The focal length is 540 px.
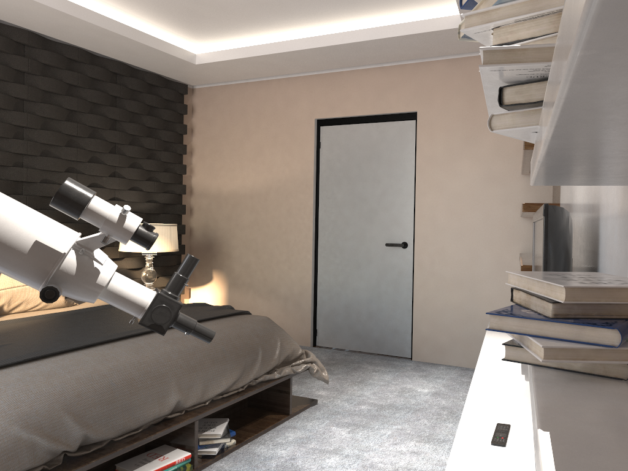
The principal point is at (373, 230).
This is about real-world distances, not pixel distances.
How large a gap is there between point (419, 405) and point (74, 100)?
3.51 metres

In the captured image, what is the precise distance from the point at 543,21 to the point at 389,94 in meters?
4.05

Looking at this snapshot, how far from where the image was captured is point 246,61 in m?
4.58

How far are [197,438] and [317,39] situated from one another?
3.01 metres

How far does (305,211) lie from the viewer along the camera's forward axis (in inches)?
196

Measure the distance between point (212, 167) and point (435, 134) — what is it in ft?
7.75

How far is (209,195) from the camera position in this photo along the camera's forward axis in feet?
17.9

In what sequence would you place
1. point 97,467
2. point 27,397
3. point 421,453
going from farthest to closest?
point 421,453
point 97,467
point 27,397

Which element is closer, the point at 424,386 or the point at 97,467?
the point at 97,467

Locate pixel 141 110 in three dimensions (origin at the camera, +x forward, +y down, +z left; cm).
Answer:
(487, -108, 209)

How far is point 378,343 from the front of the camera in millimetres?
4728

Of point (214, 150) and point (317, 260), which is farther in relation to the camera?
point (214, 150)

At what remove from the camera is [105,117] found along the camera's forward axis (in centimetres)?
452

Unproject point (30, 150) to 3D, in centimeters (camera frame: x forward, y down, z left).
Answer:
(395, -58, 251)

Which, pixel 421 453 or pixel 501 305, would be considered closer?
pixel 421 453

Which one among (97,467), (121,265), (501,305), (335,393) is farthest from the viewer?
(121,265)

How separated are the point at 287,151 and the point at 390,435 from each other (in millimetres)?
2982

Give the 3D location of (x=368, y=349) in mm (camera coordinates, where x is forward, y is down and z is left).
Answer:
(4768, 1053, 41)

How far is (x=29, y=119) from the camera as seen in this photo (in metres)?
3.94

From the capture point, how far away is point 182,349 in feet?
8.19

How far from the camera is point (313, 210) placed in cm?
495

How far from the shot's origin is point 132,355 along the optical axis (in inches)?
90.1

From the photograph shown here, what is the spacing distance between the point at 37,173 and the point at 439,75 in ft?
10.5
